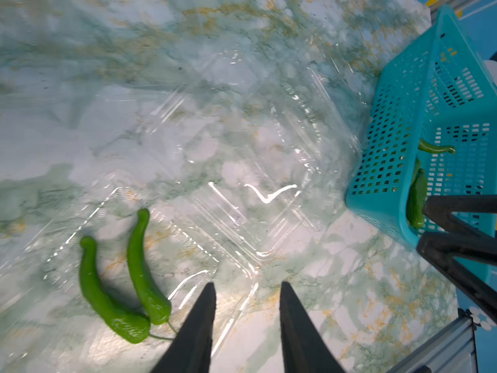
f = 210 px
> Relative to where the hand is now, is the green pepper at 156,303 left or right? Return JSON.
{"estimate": "left"}
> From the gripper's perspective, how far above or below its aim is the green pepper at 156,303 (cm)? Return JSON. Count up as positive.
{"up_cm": -10.5}
